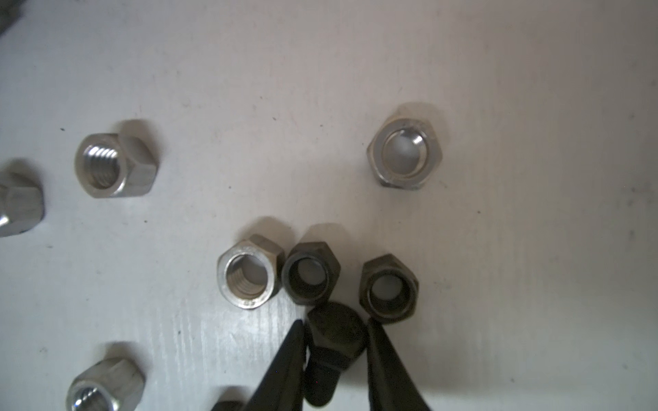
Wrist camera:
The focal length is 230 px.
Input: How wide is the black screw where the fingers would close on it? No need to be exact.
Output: 2 cm.
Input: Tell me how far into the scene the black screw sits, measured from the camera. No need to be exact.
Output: 8 cm.
